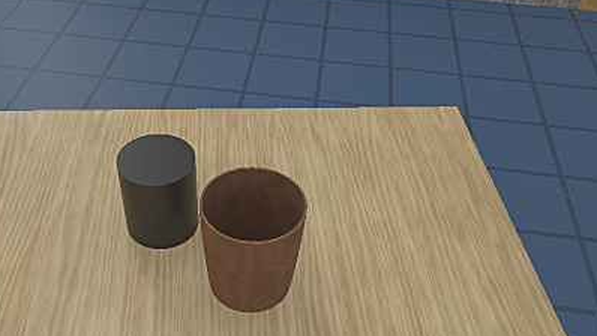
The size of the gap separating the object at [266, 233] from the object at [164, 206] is 0.019 meters.
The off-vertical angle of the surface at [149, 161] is 90°.
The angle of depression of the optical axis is 42°.
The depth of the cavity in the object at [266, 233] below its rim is 0.051 meters.
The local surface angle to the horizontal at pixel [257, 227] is 85°.
